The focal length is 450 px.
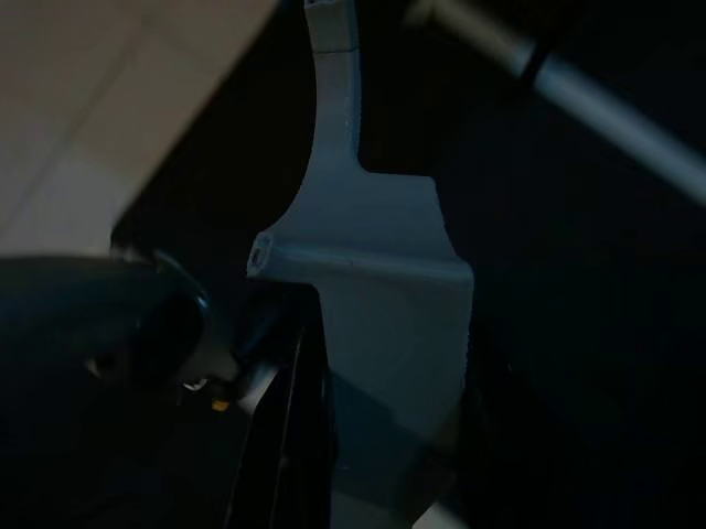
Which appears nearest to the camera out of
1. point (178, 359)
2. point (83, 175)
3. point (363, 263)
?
point (363, 263)

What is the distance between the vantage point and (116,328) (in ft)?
1.004

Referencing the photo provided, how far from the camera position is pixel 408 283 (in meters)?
0.072

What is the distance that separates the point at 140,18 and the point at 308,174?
96.7 centimetres

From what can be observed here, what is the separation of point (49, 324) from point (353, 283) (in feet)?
0.831

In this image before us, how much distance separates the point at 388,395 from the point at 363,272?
0.075 ft

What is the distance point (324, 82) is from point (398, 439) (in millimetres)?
77

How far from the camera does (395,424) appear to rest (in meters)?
0.081

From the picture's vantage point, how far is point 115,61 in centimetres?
85.9

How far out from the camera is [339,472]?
8.5 centimetres

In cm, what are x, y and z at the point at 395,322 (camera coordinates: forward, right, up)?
(7.5, 0.7, -1.1)

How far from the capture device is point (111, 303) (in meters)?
0.299

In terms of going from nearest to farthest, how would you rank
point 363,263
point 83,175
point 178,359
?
point 363,263 → point 178,359 → point 83,175

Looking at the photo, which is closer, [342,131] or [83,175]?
[342,131]

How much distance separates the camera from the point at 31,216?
34.15 inches

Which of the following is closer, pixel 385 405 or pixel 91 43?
pixel 385 405

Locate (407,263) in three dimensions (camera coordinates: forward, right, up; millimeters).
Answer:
(72, 9, -1)

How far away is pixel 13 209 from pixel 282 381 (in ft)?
3.349

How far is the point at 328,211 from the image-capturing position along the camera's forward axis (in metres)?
0.089

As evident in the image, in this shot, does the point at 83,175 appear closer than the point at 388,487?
No

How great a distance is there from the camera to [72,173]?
85.7 cm

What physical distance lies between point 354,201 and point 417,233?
0.052 ft

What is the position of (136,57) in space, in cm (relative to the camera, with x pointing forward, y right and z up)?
(85.0, -41.5, 38.5)
